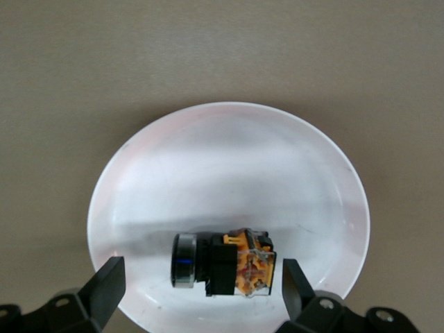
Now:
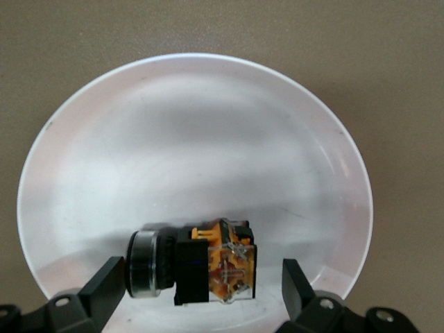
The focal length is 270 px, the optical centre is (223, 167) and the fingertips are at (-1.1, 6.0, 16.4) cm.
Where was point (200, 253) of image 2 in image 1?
[231, 256]
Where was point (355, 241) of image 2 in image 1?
[354, 255]
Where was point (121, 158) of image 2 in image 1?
[171, 174]
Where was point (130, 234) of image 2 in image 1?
[171, 235]
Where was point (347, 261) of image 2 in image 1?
[347, 269]
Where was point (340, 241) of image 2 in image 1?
[342, 253]
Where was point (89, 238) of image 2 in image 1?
[135, 235]
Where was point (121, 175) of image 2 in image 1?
[169, 188]
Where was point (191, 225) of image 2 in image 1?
[221, 231]
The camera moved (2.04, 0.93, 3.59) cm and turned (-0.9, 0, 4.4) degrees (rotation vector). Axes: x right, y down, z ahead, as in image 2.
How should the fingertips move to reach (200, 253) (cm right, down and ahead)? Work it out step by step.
Same point in image 1: (231, 256)
Lens distortion: small
With the camera's turn undone = (231, 256) rotated by (0.9, 0, -4.4) degrees = (238, 250)
Disparity in x = 238 - 200 = 38 px
Pixels from centre = 238 - 223 = 15 px
Depth = (focal length * move right - pixels from centre * move ahead) / disparity = (270 * 2.04 - 15 * 3.59) / 38 = (550.8 - 53.85) / 38 = 496.95 / 38 = 13.1 cm
Right of the camera = (x - centre x) * depth / focal length = (200 - 223) * 13.1 / 270 = -1.1 cm
Down from the camera = (y - centre y) * depth / focal length = (253 - 167) * 13.1 / 270 = 4.2 cm
From the fingertips = (right, down, depth) - fingertips = (-1.1, 4.2, 13.1) - (-1.1, 6.0, 16.4) = (0.0, -1.8, -3.3) cm
Would closing now pinch that exact spot? no
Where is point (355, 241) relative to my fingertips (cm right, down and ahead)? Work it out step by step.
Same point in image 1: (354, 255)
Lens distortion: small
With the camera's turn undone = (354, 255) rotated by (0.9, 0, -4.4) degrees = (360, 240)
Disparity in x = 360 - 355 = 5 px, too small to triangulate
Depth by eye ≈ 14.9 cm
Right of the camera = (x - centre x) * depth / focal length = (355 - 223) * 14.9 / 270 = 7.3 cm
Down from the camera = (y - centre y) * depth / focal length = (241 - 167) * 14.9 / 270 = 4.1 cm
From the fingertips = (right, down, depth) - fingertips = (7.3, 4.1, 14.9) - (-1.1, 6.0, 16.4) = (8.4, -1.9, -1.5) cm
Would closing now pinch that exact spot? no
